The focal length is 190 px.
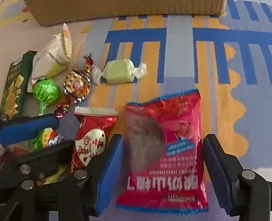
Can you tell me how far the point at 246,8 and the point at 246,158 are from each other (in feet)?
0.541

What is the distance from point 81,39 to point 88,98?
0.255ft

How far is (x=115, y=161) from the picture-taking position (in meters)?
0.105

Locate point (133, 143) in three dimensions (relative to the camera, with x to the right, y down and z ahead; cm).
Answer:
(-0.2, 2.2, 12.1)

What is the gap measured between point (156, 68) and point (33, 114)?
0.128 m

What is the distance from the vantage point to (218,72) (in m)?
0.142

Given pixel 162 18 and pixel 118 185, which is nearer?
pixel 118 185

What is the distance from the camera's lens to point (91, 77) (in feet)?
0.549

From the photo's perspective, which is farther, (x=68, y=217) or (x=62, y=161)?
(x=62, y=161)

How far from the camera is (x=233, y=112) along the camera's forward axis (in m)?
0.127

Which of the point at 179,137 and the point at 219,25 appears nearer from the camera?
the point at 179,137

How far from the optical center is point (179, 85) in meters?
0.145

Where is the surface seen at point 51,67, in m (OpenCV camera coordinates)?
(-0.080, -0.037, 0.161)

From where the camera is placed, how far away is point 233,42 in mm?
150

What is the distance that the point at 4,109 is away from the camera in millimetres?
162

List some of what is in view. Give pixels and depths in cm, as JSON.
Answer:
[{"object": "large red hawthorn bag", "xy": [165, 146], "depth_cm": 11.4}]

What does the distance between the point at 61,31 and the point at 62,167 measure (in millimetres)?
162

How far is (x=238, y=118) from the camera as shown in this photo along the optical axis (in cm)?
12.4
